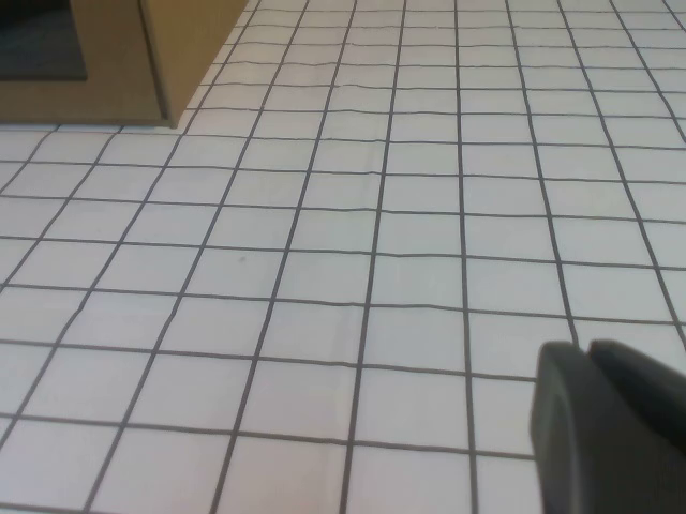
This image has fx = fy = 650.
1. Which of the surface at <55, 421> and the surface at <683, 382> is at the greater distance from the camera? Reply in plain English.
The surface at <55, 421>.
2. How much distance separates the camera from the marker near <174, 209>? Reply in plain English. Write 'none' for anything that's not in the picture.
none
3. Point to the box, then give the depth in centimetres. Write 'none' for anything that's not in the picture.
<161, 42>, 42.2 cm
4. How far is the surface at <31, 382> from where the picture was taken? Reply in plain English.
It's 29.1 cm away.
